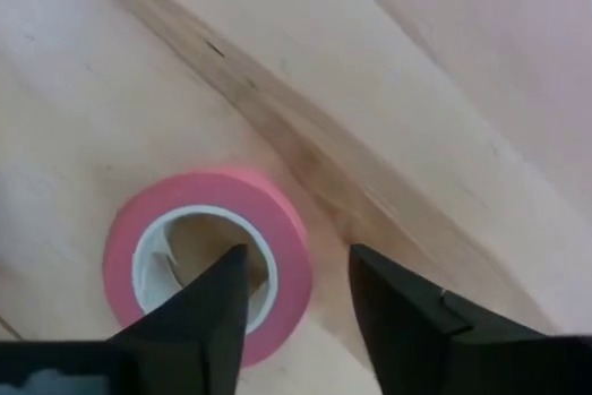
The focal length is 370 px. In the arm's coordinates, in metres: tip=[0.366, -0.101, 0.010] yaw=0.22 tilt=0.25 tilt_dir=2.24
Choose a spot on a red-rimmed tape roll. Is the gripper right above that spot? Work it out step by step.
Red-rimmed tape roll: pixel (230, 192)
Going straight down, the gripper lands at: (308, 266)
Error right in the image ≈ -0.020 m
Error up in the image ≈ 0.023 m
Image right, in the arm's axes = (cos(yaw), sin(yaw)) = (cos(0.22), sin(0.22)) = (0.976, 0.218)
Image up, in the arm's axes = (-sin(yaw), cos(yaw)) = (-0.218, 0.976)
Move = error right · image right + error up · image up = -0.020 · (0.976, 0.218) + 0.023 · (-0.218, 0.976) = (-0.025, 0.018) m
Goal = tip + move = (0.366, -0.101) + (-0.025, 0.018) = (0.341, -0.083) m
Distance to move = √((-0.025)² + 0.018²) = 0.031 m
Lined up (within 0.02 m)? 0.031 ≥ 0.02, so no
